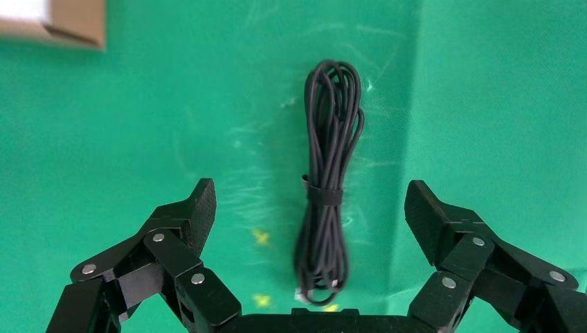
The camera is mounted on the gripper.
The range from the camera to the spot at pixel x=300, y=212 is 24.8 cm.
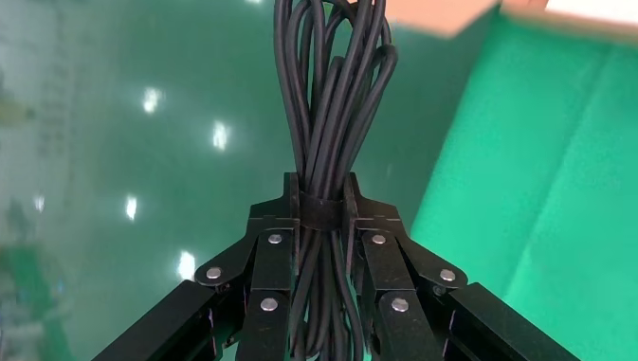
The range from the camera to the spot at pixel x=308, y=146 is 15.5 cm.
